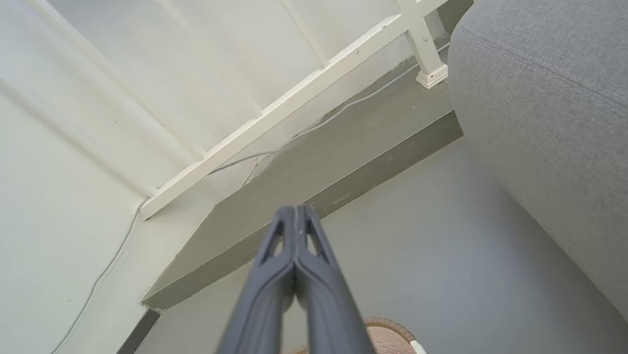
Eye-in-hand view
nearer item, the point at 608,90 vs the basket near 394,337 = The point at 608,90.
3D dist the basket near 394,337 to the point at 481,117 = 28.4 centimetres.
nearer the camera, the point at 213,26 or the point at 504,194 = The point at 504,194.
